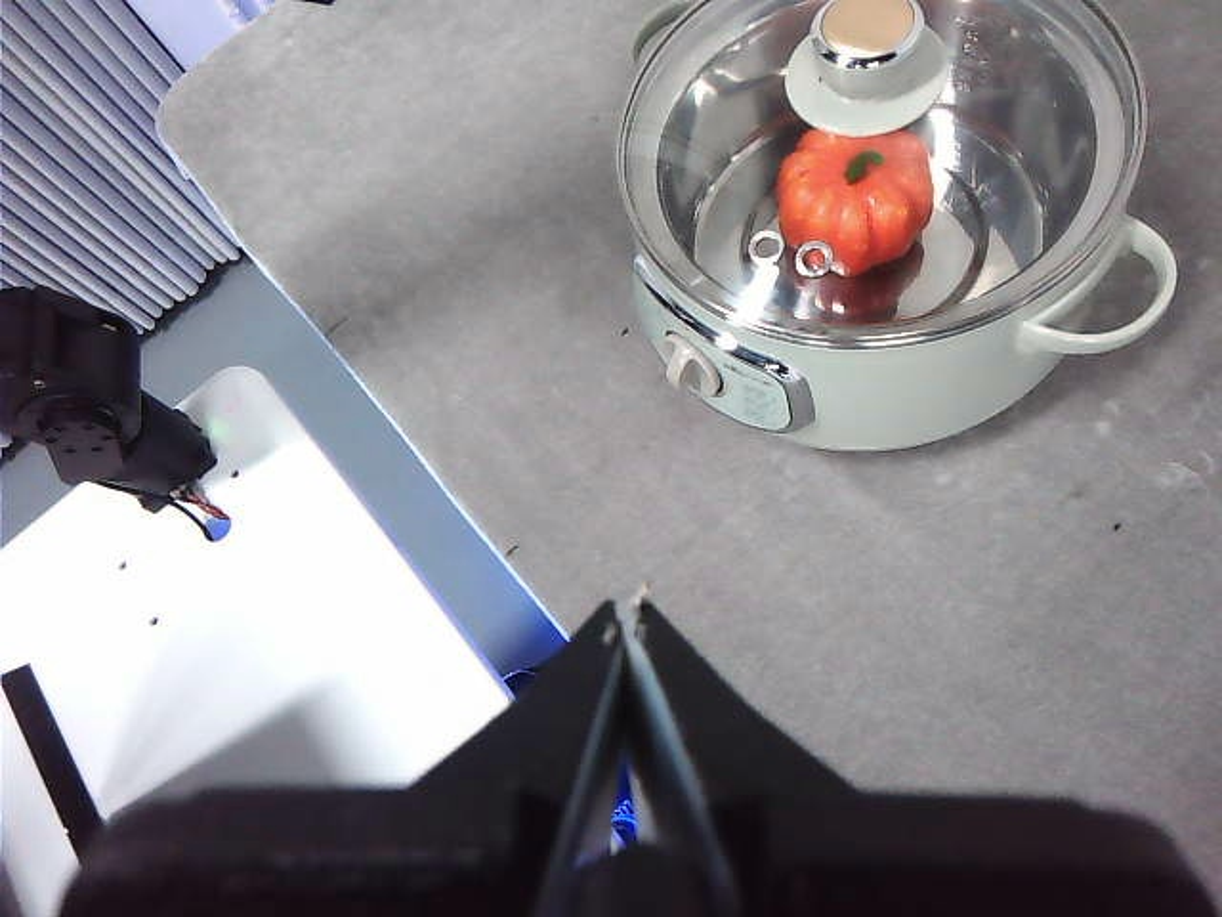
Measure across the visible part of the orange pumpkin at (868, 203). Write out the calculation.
Physical span ≈ 7.8 cm
Edges: (778, 203), (932, 203)
Span in the image = 932 − 778 = 154 px
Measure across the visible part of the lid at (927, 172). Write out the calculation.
Physical span ≈ 23.4 cm
Edges: (621, 172), (1135, 172)
Span in the image = 1135 − 621 = 514 px
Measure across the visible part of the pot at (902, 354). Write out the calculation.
Physical span ≈ 22.8 cm
Edges: (632, 225), (1146, 225)
Span in the image = 1146 − 632 = 514 px
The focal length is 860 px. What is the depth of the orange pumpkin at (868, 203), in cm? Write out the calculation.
Depth = focal length × physical span / span in the image = 860 × 7.8 / 154 = 43.6 cm
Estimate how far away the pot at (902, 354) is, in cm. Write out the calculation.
Depth = focal length × physical span / span in the image = 860 × 22.8 / 514 = 38.1 cm
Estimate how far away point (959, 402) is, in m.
0.42
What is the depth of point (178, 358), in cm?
165.0
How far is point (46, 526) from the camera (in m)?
0.59
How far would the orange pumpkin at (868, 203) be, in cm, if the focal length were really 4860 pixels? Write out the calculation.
Depth = focal length × physical span / span in the image = 4860 × 7.8 / 154 = 246.2 cm
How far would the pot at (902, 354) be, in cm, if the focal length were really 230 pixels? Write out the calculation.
Depth = focal length × physical span / span in the image = 230 × 22.8 / 514 = 10.2 cm
